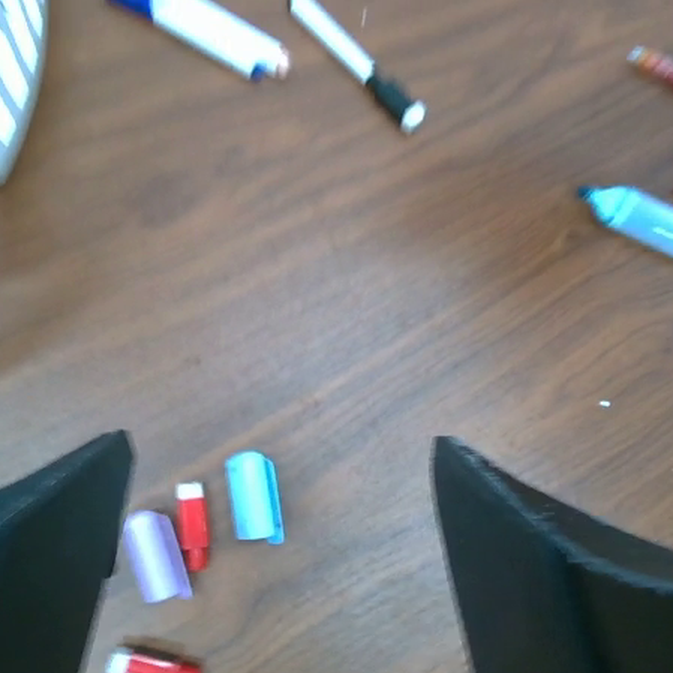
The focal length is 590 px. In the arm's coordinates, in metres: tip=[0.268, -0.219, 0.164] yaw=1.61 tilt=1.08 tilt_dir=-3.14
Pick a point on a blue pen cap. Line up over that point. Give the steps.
Blue pen cap: pixel (251, 471)
Going straight down, the gripper lands at: (270, 471)
Error right in the image ≈ -0.009 m
Error up in the image ≈ -0.001 m
Image right, in the arm's axes = (cos(yaw), sin(yaw)) = (cos(1.61), sin(1.61)) = (-0.039, 0.999)
Image up, in the arm's axes = (-sin(yaw), cos(yaw)) = (-0.999, -0.039)
Move = error right × image right + error up × image up = -0.009 × (-0.039, 0.999) + (-0.001) × (-0.999, -0.039) = (0.001, -0.009) m
Goal = tip + move = (0.268, -0.219) + (0.001, -0.009) = (0.269, -0.228) m
Distance to move = √(0.001² + (-0.009)²) = 0.009 m
Lined up before moving (within 0.02 m)? 0.009 < 0.02, so yes
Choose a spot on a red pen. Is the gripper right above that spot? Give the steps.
Red pen: pixel (191, 504)
Going straight down, the gripper lands at: (270, 471)
Error right in the image ≈ -0.038 m
Error up in the image ≈ -0.016 m
Image right, in the arm's axes = (cos(yaw), sin(yaw)) = (cos(1.61), sin(1.61)) = (-0.039, 0.999)
Image up, in the arm's axes = (-sin(yaw), cos(yaw)) = (-0.999, -0.039)
Move = error right × image right + error up × image up = -0.038 × (-0.039, 0.999) + (-0.016) × (-0.999, -0.039) = (0.017, -0.037) m
Goal = tip + move = (0.268, -0.219) + (0.017, -0.037) = (0.285, -0.256) m
Distance to move = √(0.017² + (-0.037)²) = 0.041 m
Lined up (within 0.02 m)? 0.041 ≥ 0.02, so no
